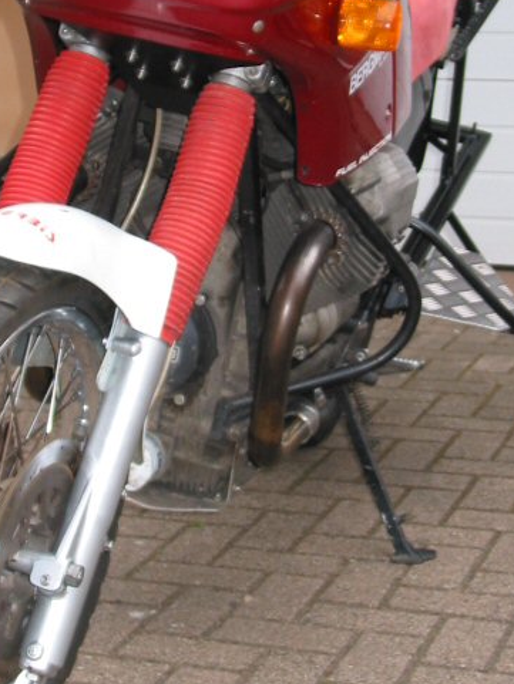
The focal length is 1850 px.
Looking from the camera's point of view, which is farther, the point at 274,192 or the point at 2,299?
the point at 274,192

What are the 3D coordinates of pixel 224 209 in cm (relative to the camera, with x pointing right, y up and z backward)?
(-5, 20, -280)

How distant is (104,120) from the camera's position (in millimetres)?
3272

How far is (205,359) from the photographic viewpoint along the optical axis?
3322 millimetres

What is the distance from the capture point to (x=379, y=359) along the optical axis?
3667 millimetres

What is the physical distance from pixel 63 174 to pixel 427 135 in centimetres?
177

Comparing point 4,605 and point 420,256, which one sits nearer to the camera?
point 4,605

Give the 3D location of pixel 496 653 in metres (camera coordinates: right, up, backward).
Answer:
(0.45, -0.58, -3.52)

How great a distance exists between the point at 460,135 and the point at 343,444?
90cm

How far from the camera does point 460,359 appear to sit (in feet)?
19.4

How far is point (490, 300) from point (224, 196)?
1.53 metres

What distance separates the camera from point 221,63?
2944 mm

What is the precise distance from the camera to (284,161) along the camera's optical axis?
3.31 m

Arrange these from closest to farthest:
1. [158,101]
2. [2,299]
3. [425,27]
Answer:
[2,299]
[158,101]
[425,27]

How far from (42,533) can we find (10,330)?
0.38 m

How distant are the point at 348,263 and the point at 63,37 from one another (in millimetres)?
841

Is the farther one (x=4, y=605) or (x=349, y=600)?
(x=349, y=600)

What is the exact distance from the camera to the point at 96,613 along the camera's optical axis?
3750 mm

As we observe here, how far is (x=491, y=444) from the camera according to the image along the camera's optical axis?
195 inches

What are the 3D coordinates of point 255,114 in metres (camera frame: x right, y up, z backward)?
(0.00, 0.38, -3.11)

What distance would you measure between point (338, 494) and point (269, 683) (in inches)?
44.7

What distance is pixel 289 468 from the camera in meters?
4.70

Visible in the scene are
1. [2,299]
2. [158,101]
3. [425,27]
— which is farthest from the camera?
[425,27]
